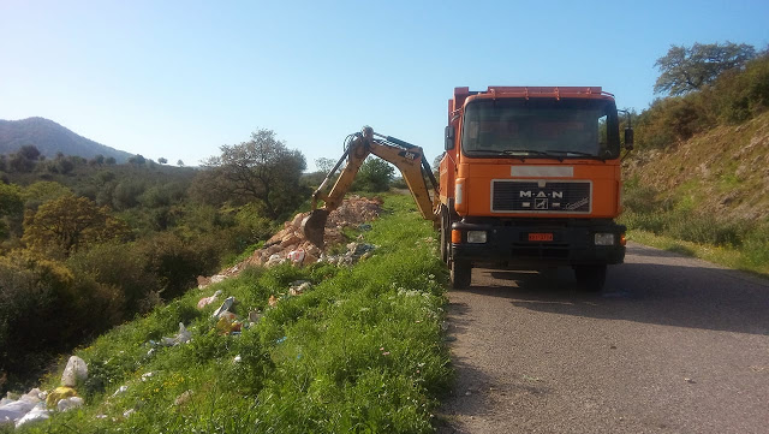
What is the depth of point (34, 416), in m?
5.922
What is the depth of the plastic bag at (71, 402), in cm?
664.5
